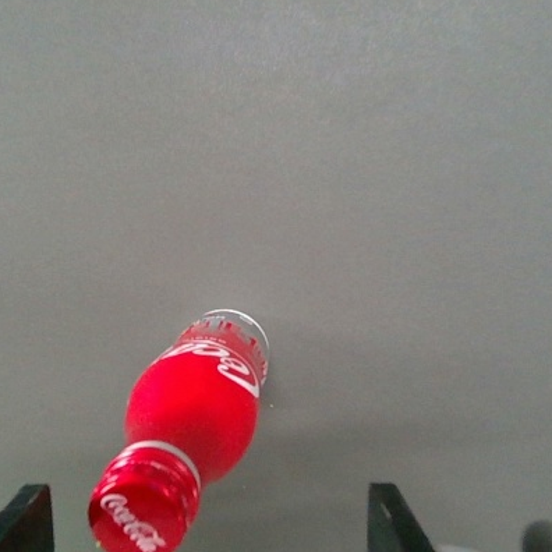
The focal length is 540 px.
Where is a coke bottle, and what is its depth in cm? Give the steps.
Position in the image: (193, 409)
Edges: (127, 409), (235, 463)
Apparent size = √((235 − 127)² + (463 − 409)²) = 121 px
Real size ≈ 3.9 cm
Depth = focal length × real size ÷ apparent size = 540 × 3.9 ÷ 121 = 17.4 cm
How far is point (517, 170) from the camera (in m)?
0.294
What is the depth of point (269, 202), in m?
0.307
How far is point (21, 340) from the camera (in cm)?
33.2
